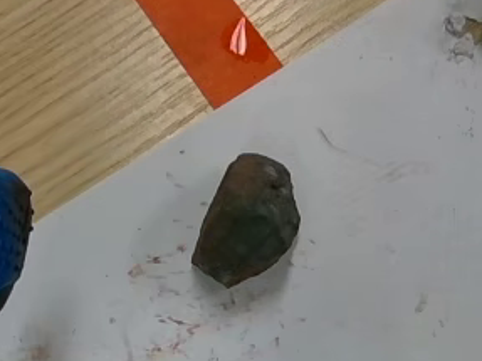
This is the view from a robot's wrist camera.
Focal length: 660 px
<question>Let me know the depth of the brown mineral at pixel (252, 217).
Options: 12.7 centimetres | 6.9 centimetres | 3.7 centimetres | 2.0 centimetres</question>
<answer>12.7 centimetres</answer>
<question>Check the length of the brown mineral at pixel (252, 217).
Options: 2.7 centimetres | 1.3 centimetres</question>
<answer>2.7 centimetres</answer>
